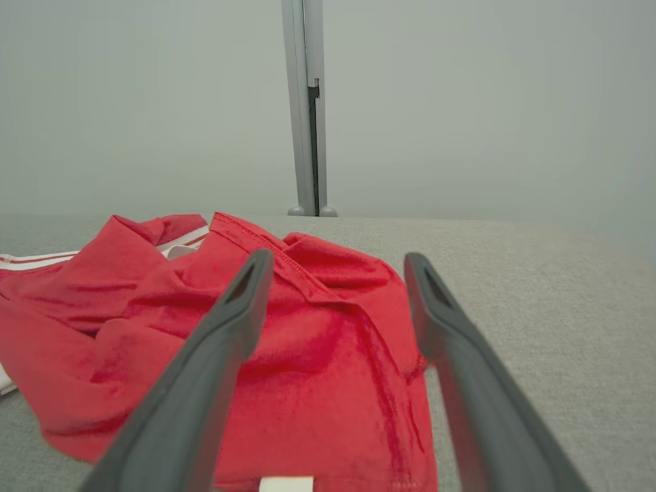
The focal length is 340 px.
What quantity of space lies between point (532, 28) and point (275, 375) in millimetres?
641

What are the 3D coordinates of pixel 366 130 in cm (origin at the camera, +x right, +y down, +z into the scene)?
(7.4, -22.2, 63.5)

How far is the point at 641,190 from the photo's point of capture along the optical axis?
60.5 cm

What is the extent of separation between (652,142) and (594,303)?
518 mm

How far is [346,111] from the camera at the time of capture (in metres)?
0.623

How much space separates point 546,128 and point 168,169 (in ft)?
2.478

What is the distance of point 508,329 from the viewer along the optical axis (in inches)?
9.75

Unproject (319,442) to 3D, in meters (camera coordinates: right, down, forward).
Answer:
(-0.004, 0.101, 0.173)

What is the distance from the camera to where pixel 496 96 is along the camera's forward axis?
0.569 m

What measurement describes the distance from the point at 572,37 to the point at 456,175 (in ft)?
0.929

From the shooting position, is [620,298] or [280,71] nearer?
[620,298]

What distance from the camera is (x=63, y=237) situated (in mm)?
403

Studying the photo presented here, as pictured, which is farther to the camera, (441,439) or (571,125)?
(571,125)

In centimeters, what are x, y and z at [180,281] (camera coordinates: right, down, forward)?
(-9.5, 2.3, 21.9)

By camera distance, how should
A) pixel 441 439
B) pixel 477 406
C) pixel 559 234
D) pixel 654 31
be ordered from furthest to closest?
pixel 654 31 → pixel 559 234 → pixel 441 439 → pixel 477 406

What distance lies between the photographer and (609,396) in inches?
7.77

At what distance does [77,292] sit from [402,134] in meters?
0.560

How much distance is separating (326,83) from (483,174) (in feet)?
1.138

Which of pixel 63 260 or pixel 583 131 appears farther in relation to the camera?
pixel 583 131

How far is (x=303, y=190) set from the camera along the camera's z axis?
28.21 inches

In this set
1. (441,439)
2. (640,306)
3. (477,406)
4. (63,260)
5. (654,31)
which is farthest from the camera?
(654,31)

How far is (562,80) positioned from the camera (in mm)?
539

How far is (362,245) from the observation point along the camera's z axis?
359 millimetres
